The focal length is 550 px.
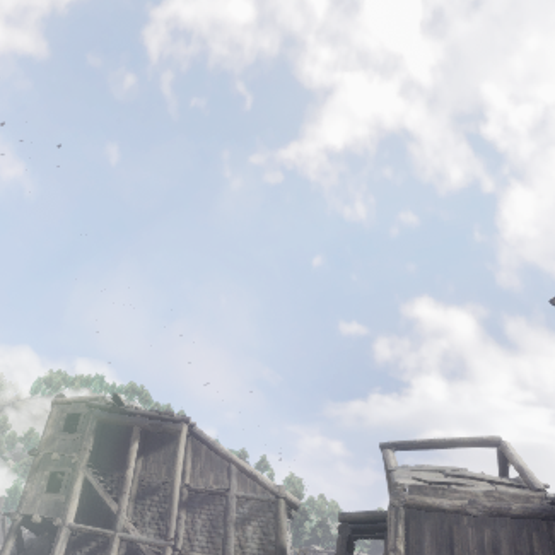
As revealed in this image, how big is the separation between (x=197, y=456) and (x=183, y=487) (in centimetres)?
165

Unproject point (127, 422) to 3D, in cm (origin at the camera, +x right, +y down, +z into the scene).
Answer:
(-764, 718, 2643)

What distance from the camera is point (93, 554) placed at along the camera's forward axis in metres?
25.2

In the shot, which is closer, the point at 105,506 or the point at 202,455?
the point at 105,506

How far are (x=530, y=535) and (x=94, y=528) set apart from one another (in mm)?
16912

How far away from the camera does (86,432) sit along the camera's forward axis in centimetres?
2597

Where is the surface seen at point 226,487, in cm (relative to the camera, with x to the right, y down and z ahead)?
(-283, 1027, 2720)

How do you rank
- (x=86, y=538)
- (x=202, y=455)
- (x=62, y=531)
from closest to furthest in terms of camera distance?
(x=62, y=531) < (x=86, y=538) < (x=202, y=455)

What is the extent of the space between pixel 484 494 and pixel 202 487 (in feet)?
42.8

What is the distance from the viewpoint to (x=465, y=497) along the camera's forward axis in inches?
819

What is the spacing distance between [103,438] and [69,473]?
10.4 feet

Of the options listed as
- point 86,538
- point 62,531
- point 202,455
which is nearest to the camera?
point 62,531

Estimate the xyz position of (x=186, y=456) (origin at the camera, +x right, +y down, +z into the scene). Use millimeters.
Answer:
(-4933, 9189, 28057)

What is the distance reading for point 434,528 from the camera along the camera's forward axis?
2037 centimetres

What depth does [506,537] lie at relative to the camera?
2000cm

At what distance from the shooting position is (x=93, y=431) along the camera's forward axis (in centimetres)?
2605

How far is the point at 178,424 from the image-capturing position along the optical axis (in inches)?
1055

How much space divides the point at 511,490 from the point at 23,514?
19.9 metres

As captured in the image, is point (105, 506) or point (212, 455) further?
point (212, 455)

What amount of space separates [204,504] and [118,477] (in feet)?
14.7

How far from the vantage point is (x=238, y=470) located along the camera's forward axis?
92.5 ft

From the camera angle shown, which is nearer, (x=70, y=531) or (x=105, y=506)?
(x=70, y=531)

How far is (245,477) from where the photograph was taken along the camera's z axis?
92.1 feet
